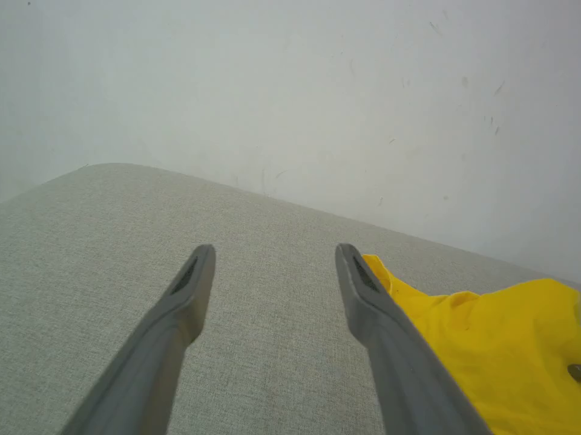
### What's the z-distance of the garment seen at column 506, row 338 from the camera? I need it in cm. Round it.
20

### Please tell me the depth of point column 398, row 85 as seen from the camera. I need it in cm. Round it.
53

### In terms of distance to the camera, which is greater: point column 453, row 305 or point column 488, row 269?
point column 488, row 269

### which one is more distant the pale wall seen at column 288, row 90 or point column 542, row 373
pale wall seen at column 288, row 90

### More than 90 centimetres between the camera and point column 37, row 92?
no

